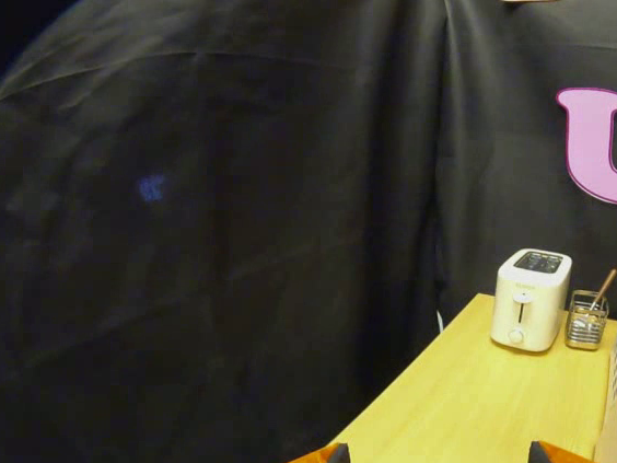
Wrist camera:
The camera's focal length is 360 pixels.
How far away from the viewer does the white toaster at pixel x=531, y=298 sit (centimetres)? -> 47.6 centimetres
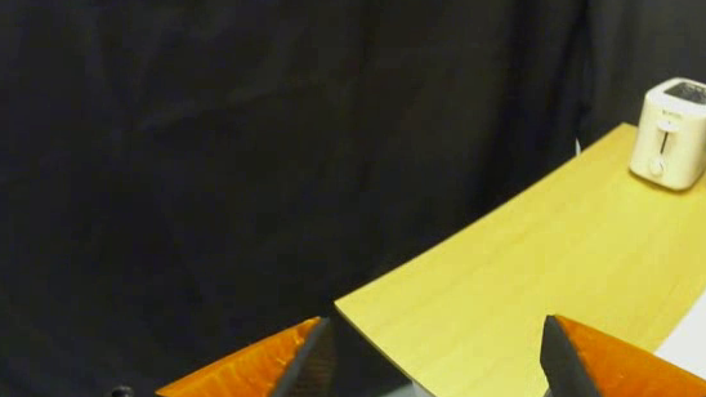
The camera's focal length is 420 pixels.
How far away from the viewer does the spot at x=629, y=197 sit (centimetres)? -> 54.5 centimetres
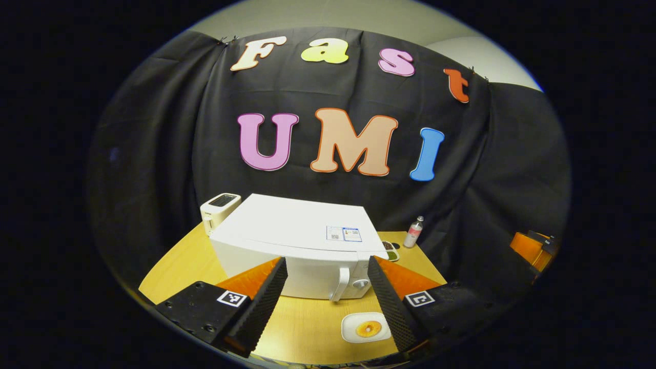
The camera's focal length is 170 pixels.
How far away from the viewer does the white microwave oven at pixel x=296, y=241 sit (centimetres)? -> 33.0 centimetres
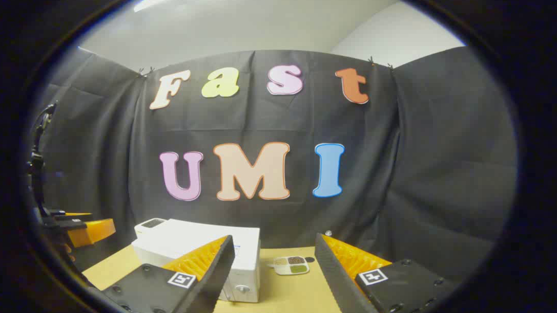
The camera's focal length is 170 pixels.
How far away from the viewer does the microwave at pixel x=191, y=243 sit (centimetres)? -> 41.8 centimetres
